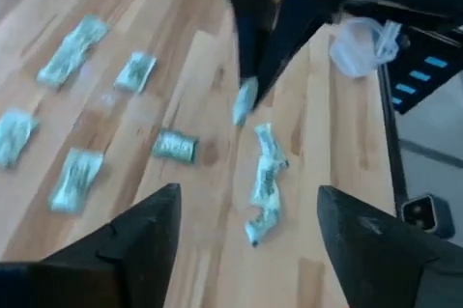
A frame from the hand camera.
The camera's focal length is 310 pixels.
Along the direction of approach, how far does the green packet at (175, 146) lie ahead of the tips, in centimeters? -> 23.4
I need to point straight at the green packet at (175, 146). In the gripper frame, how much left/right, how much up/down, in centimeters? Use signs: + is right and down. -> -6.7, 6.3
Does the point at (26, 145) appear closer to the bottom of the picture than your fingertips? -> no
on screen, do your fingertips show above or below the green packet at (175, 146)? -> below
